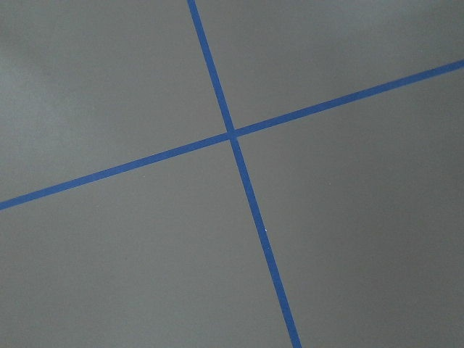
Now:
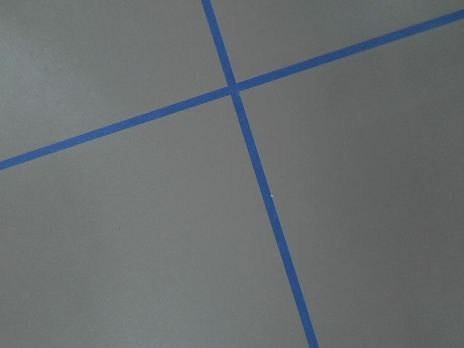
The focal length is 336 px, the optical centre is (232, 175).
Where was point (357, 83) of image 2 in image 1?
[341, 131]
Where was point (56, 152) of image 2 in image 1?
[71, 189]
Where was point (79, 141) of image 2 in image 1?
[92, 179]
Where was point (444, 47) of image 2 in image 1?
[416, 101]
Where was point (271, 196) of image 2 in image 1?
[265, 230]
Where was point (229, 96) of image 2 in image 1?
[228, 141]
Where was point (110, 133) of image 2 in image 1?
[121, 172]
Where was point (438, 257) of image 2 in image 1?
[417, 288]
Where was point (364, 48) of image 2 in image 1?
[346, 101]
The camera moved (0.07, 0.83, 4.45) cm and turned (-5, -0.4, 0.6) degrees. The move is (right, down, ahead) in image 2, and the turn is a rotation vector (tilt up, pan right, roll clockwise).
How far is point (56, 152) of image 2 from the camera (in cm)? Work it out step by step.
In image 1: (71, 189)
Lens distortion: small
With the camera's turn undone = (71, 189) rotated by (5, 0.4, -0.6) degrees = (74, 161)
Shift in x = 74 - 56 = 18 px
Pixels from centre = 74 - 232 = -158 px
Depth = (focal length * move right - pixels from centre * move ahead) / shift = (336 * 0.07 - (-158) * 4.45) / 18 = (23.52 - (-703.1)) / 18 = 726.62 / 18 = 40.4 cm
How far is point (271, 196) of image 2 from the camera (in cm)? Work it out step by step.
In image 1: (265, 230)
Lens distortion: small
With the camera's turn undone = (265, 230) rotated by (5, 0.4, -0.6) degrees = (267, 200)
Shift in x = 267 - 271 = -4 px, too small to triangulate
Estimated depth ~ 37.8 cm
